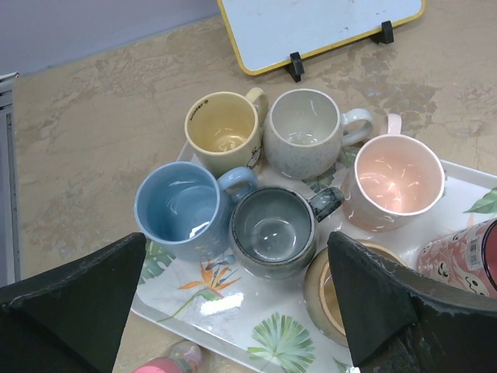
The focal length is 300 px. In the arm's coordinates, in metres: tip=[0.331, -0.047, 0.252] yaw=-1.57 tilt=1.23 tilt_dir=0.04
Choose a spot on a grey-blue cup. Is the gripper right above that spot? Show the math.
Grey-blue cup: at (273, 237)
Going straight down, the gripper lands at: (258, 278)
Error right in the picture ≈ 0.016 m
Error up in the picture ≈ 0.051 m
Picture right, in the arm's axes = (cos(yaw), sin(yaw)) = (cos(-1.57), sin(-1.57)) = (0.001, -1.000)
Picture up, in the arm's axes = (-sin(yaw), cos(yaw)) = (1.000, 0.001)
Move = error right * picture right + error up * picture up = 0.016 * (0.001, -1.000) + 0.051 * (1.000, 0.001) = (0.051, -0.016) m
New position = tip + move = (0.331, -0.047) + (0.051, -0.016) = (0.382, -0.063) m
Distance to move = sqrt(0.051^2 + (-0.016)^2) = 0.053 m
Lined up (within 0.02 m)? 0.053 >= 0.02, so no
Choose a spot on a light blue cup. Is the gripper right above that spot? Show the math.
Light blue cup: at (183, 206)
Going straight down, the gripper lands at: (258, 278)
Error right in the picture ≈ -0.096 m
Error up in the picture ≈ 0.092 m
Picture right, in the arm's axes = (cos(yaw), sin(yaw)) = (cos(-1.57), sin(-1.57)) = (0.001, -1.000)
Picture up, in the arm's axes = (-sin(yaw), cos(yaw)) = (1.000, 0.001)
Move = error right * picture right + error up * picture up = -0.096 * (0.001, -1.000) + 0.092 * (1.000, 0.001) = (0.092, 0.096) m
New position = tip + move = (0.331, -0.047) + (0.092, 0.096) = (0.423, 0.049) m
Distance to move = sqrt(0.092^2 + 0.096^2) = 0.133 m
Lined up (within 0.02 m)? 0.133 >= 0.02, so no
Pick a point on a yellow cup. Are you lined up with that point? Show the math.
Yellow cup: at (223, 122)
Going straight down, the gripper lands at: (258, 278)
Error right in the picture ≈ -0.041 m
Error up in the picture ≈ 0.184 m
Picture right, in the arm's axes = (cos(yaw), sin(yaw)) = (cos(-1.57), sin(-1.57)) = (0.001, -1.000)
Picture up, in the arm's axes = (-sin(yaw), cos(yaw)) = (1.000, 0.001)
Move = error right * picture right + error up * picture up = -0.041 * (0.001, -1.000) + 0.184 * (1.000, 0.001) = (0.184, 0.041) m
New position = tip + move = (0.331, -0.047) + (0.184, 0.041) = (0.515, -0.006) m
Distance to move = sqrt(0.184^2 + 0.041^2) = 0.189 m
Lined up (within 0.02 m)? 0.189 >= 0.02, so no
